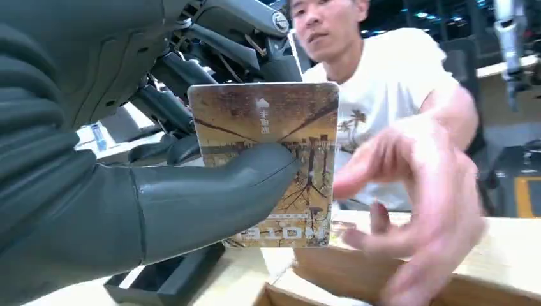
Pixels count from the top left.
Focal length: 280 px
Question: What's the camera's distance to the point at [251, 293]?
Answer: The camera is 37.7cm from the point at [251, 293].

Question: What's the range from the camera to the point at [356, 294]?
Answer: 18.9cm.

Question: Camera-to-point at [513, 127] range?
Answer: It's roughly 225.6cm from the lens.

Question: What's the depth to the point at [116, 132]?
Answer: Somewhere near 78.1cm.

